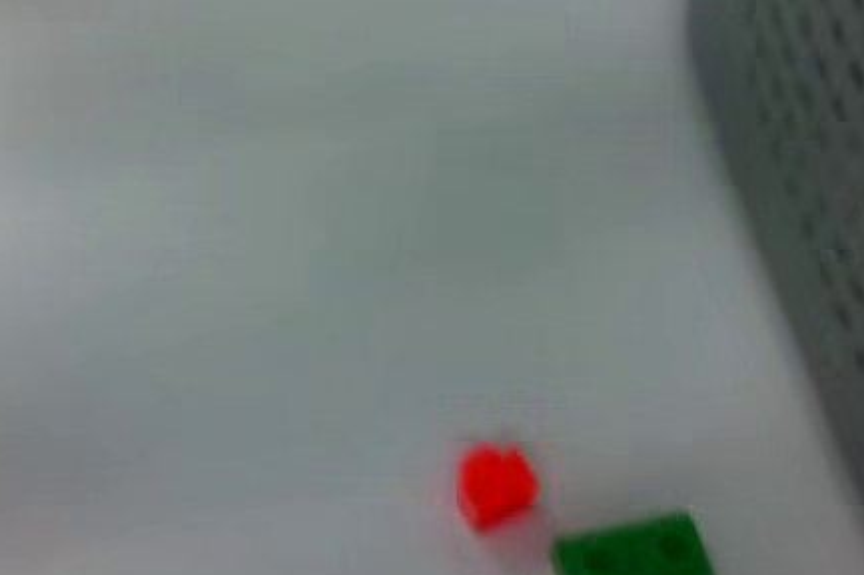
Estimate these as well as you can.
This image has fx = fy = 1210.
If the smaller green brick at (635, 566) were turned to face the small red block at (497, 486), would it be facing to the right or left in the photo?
left
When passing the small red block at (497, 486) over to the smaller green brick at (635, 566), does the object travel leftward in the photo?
no
